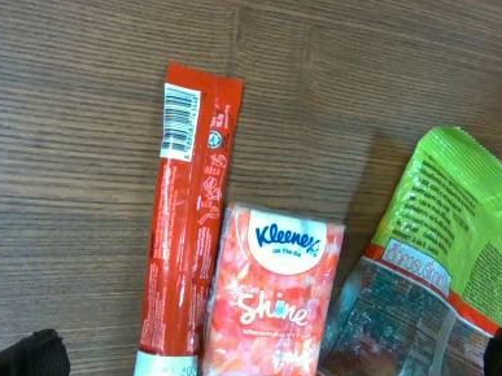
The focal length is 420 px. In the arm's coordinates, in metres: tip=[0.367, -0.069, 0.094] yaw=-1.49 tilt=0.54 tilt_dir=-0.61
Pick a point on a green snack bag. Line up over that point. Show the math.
Green snack bag: at (446, 280)
Spot straight below the gripper: (199, 269)
Error right in the picture ≈ 0.129 m
Error up in the picture ≈ -0.013 m
Picture right, in the arm's axes = (cos(yaw), sin(yaw)) = (cos(-1.49), sin(-1.49)) = (0.081, -0.997)
Picture up, in the arm's axes = (-sin(yaw), cos(yaw)) = (0.997, 0.081)
Move = error right * picture right + error up * picture up = 0.129 * (0.081, -0.997) + (-0.013) * (0.997, 0.081) = (-0.003, -0.130) m
Target = tip + move = (0.367, -0.069) + (-0.003, -0.130) = (0.364, -0.199) m
Length of the move = sqrt((-0.003)^2 + (-0.130)^2) = 0.130 m
Lined up before the move (within 0.02 m)? 0.130 >= 0.02, so no
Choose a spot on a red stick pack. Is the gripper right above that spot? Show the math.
Red stick pack: at (204, 96)
Spot straight below the gripper: (199, 269)
Error right in the picture ≈ 0.004 m
Error up in the picture ≈ 0.076 m
Picture right, in the arm's axes = (cos(yaw), sin(yaw)) = (cos(-1.49), sin(-1.49)) = (0.081, -0.997)
Picture up, in the arm's axes = (-sin(yaw), cos(yaw)) = (0.997, 0.081)
Move = error right * picture right + error up * picture up = 0.004 * (0.081, -0.997) + 0.076 * (0.997, 0.081) = (0.076, 0.002) m
Target = tip + move = (0.367, -0.069) + (0.076, 0.002) = (0.443, -0.067) m
Length of the move = sqrt(0.076^2 + 0.002^2) = 0.076 m
Lined up (within 0.02 m)? 0.076 >= 0.02, so no
